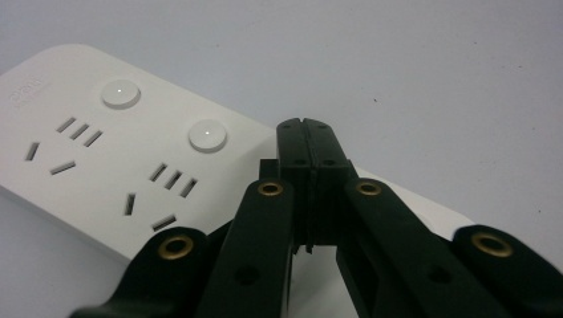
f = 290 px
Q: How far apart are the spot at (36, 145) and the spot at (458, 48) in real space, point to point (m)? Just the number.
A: 0.268
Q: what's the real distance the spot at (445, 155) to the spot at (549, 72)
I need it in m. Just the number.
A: 0.137
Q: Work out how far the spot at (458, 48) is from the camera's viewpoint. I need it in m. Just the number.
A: 0.221
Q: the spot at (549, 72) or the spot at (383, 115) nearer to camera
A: spot at (383, 115)
